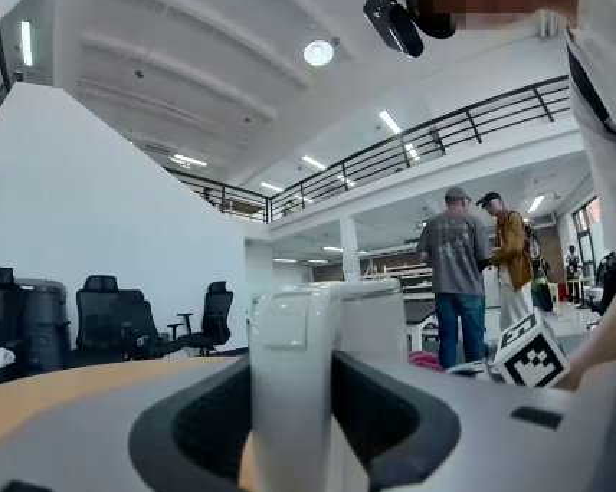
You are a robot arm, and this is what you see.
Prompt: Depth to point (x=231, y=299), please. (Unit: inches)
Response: 108.0

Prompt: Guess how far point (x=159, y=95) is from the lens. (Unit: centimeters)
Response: 442.8

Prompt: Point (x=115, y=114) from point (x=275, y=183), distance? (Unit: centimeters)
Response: 610.4

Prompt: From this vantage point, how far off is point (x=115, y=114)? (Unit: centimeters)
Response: 439.4

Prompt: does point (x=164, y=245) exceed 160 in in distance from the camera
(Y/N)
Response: N

